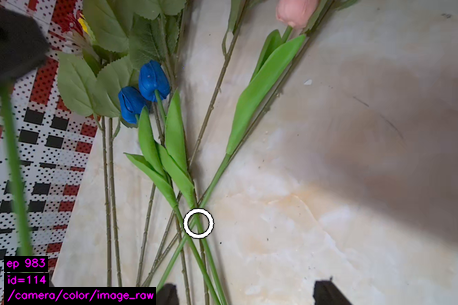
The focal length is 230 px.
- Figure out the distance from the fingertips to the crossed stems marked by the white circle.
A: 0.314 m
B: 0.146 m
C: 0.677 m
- B
